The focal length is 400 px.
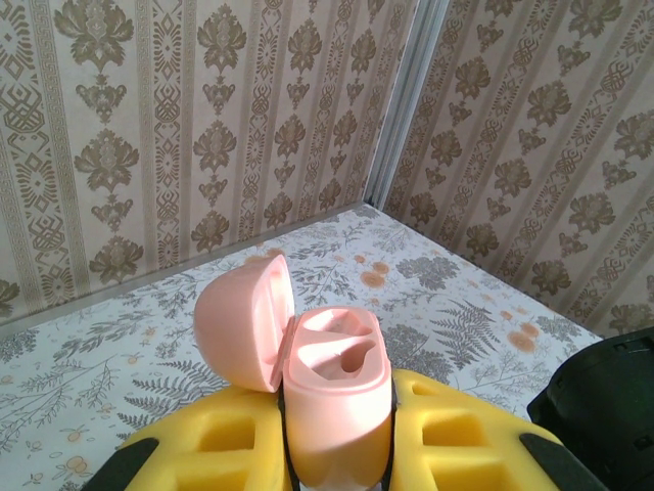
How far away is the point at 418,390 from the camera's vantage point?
79 millimetres

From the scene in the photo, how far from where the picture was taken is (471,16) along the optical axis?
0.689 metres

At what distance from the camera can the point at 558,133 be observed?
655 millimetres

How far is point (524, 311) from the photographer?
65.2 cm

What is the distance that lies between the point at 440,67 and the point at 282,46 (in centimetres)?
35.1

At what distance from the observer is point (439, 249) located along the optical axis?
0.768 meters

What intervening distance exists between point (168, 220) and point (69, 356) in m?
0.207

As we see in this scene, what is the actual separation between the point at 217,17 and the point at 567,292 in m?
0.708

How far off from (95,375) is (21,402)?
60 millimetres

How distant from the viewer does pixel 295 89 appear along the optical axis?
0.598m

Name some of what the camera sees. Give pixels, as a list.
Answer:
- pink charging case [332, 378]

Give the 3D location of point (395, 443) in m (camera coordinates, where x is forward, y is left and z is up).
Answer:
(0.061, -0.010, -0.031)

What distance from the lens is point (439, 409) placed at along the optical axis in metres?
0.069

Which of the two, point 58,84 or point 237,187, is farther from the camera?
point 237,187

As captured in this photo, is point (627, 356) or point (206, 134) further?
point (206, 134)

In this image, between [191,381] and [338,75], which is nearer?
[191,381]

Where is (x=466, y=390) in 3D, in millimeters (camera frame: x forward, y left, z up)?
(487, -167, -177)

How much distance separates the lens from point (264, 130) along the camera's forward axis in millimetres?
593
